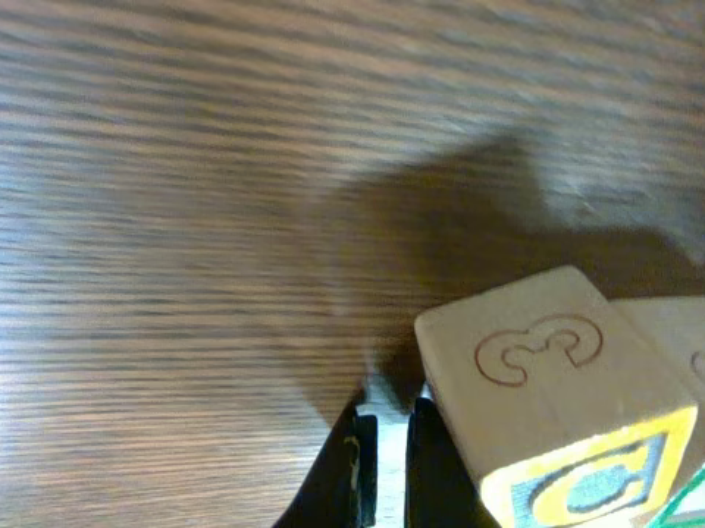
> Depth ordering question: the spot at (594, 267) in front of the spot at (666, 408) relative to the camera?
No.
> How long would a straight line from the spot at (594, 267) to the spot at (248, 166) be (millimetres)?
62 millimeters.
> depth check: the spot at (293, 480) vs the spot at (150, 255), which is farther
The spot at (293, 480).
